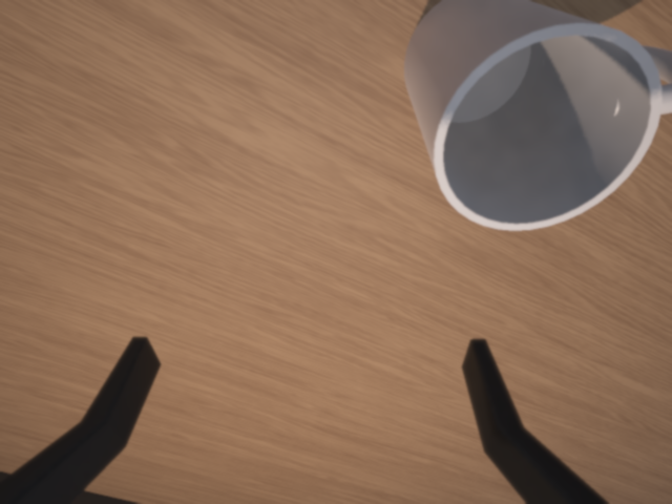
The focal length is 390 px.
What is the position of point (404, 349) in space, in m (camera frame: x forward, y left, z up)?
(0.368, -0.064, -0.091)

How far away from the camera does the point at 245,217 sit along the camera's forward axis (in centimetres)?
28.6

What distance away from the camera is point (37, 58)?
0.23 m

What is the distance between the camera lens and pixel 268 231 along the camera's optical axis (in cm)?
29.2

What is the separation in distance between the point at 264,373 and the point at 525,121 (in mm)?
324

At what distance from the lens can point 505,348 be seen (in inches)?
14.20

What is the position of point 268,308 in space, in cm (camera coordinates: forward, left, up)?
(34.2, 5.9, -4.9)

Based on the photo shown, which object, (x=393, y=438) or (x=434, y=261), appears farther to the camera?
(x=393, y=438)

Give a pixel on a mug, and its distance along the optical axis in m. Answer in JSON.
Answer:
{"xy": [531, 108], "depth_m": 0.199}

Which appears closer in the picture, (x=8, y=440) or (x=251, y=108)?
(x=251, y=108)

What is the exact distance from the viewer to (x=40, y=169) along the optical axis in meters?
0.27

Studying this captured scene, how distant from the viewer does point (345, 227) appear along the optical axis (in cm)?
28.7

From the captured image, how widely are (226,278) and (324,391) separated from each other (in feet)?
0.57

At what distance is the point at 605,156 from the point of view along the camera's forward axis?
0.469 feet

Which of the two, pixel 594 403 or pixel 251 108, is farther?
pixel 594 403

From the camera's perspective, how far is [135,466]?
0.55 meters

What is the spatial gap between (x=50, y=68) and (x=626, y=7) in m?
0.31

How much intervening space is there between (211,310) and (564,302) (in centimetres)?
29.7
